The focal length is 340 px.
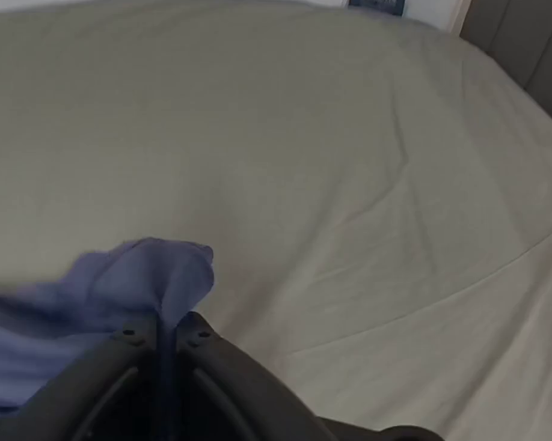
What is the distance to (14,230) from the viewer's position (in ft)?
0.881

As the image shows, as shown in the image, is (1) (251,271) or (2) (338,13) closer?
(1) (251,271)

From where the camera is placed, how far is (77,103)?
0.384 metres

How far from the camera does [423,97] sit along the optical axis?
0.546 metres

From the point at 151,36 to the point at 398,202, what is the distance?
48.4 centimetres

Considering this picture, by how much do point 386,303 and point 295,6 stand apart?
0.691 meters

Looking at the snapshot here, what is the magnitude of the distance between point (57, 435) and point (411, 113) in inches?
22.11

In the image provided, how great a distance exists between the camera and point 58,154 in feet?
1.088

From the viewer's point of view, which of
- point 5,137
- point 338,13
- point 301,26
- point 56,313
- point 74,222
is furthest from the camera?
point 338,13

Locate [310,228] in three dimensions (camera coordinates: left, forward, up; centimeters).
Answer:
(-3.5, 35.2, -0.9)

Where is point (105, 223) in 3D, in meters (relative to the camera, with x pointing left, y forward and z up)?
(0.163, 0.302, -0.006)

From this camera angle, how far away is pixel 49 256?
0.268 metres

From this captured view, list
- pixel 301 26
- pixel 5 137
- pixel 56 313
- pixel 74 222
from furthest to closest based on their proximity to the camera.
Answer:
pixel 301 26
pixel 5 137
pixel 74 222
pixel 56 313

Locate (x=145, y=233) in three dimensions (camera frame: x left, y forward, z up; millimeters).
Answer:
(121, 307, -14)

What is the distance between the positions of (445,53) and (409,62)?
0.175 metres

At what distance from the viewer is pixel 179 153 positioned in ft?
1.216

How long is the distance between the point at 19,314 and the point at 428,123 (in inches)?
22.56

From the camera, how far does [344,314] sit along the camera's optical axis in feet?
1.018

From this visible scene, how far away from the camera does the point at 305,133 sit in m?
0.431

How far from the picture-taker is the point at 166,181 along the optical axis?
34.5 centimetres

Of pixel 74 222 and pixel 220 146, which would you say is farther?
pixel 220 146

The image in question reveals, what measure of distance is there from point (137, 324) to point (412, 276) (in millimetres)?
313
